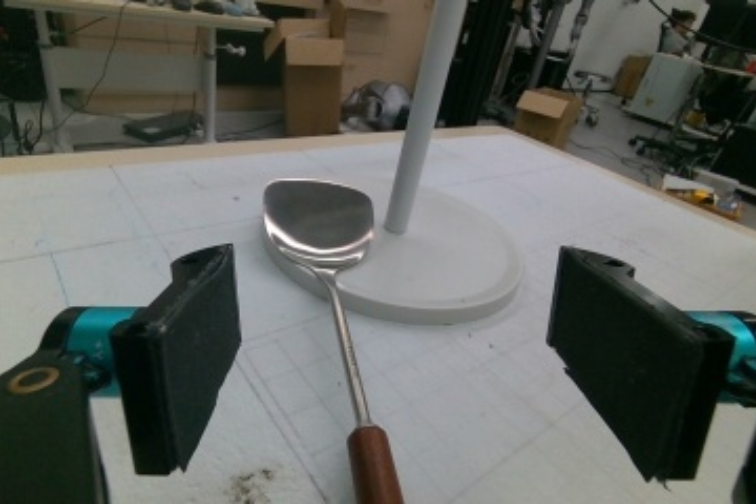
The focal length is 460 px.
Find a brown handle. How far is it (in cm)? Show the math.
Pixel: (376, 484)
Edges: (351, 470), (393, 463)
Apparent size = sqrt((393 - 351)^2 + (470 - 463)^2) = 43 px
True size: about 1.7 cm
Depth = focal length * true size / apparent size = 460 * 1.7 / 43 = 18.2 cm
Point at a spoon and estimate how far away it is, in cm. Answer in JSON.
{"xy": [318, 213], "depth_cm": 34.5}
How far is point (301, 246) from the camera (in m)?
0.318
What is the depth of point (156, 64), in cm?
189.1
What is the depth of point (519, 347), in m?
0.289
